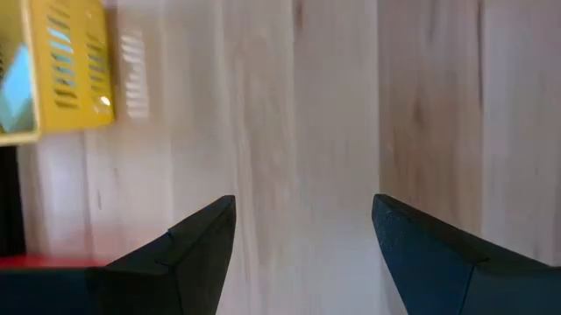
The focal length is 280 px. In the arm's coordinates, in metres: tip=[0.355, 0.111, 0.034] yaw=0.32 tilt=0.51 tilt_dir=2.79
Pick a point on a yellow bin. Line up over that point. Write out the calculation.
Yellow bin: at (51, 29)
Spot straight below the gripper: (336, 192)
Error right in the picture ~ -0.158 m
Error up in the picture ~ 0.096 m
Picture right, in the arm's axes = (cos(yaw), sin(yaw)) = (cos(0.32), sin(0.32)) = (0.949, 0.315)
Picture up, in the arm's axes = (-sin(yaw), cos(yaw)) = (-0.315, 0.949)
Move = error right * picture right + error up * picture up = -0.158 * (0.949, 0.315) + 0.096 * (-0.315, 0.949) = (-0.180, 0.041) m
Goal = tip + move = (0.355, 0.111) + (-0.180, 0.041) = (0.175, 0.152) m
Distance to move = sqrt((-0.180)**2 + 0.041**2) = 0.185 m
Lined up before moving (within 0.02 m)? 0.185 >= 0.02, so no
